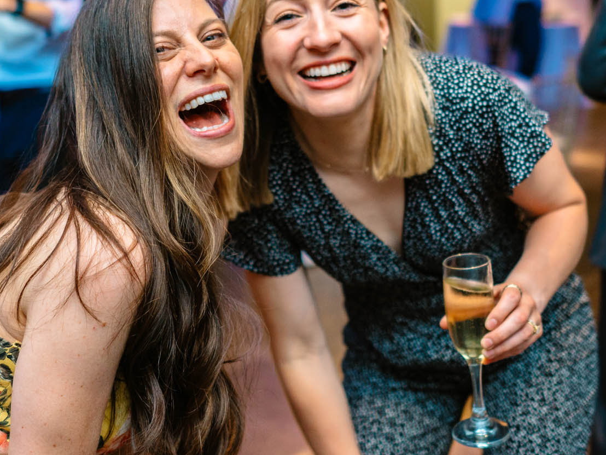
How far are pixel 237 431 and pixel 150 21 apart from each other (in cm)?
58

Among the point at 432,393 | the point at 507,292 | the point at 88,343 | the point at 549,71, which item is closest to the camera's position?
the point at 88,343

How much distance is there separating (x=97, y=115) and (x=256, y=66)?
1.09 ft

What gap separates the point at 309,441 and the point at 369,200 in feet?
1.26

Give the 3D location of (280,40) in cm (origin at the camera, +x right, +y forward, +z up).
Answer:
(-3, 137, 26)

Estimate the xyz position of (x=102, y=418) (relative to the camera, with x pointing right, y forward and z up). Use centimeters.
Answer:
(-24, 117, -22)

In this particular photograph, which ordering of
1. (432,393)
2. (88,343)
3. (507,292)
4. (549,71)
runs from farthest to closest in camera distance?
(549,71), (432,393), (507,292), (88,343)

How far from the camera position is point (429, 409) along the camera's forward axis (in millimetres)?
1636

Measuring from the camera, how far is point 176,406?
4.30 feet

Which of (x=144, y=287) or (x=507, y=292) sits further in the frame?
(x=507, y=292)

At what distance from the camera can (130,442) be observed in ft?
4.40

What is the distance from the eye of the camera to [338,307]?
3917 mm

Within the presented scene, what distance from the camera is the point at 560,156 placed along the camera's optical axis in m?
1.60

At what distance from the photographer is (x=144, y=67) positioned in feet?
3.91

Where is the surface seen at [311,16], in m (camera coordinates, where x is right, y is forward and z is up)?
(0.01, 1.37, 0.29)

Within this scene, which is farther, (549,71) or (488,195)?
(549,71)

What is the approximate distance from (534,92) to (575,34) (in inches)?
91.9

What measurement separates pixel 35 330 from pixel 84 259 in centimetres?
9

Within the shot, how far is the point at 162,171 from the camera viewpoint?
4.01 feet

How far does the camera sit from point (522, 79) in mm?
7511

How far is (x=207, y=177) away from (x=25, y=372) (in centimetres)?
35

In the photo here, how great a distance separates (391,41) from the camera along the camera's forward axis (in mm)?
1509

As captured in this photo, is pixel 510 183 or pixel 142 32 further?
pixel 510 183
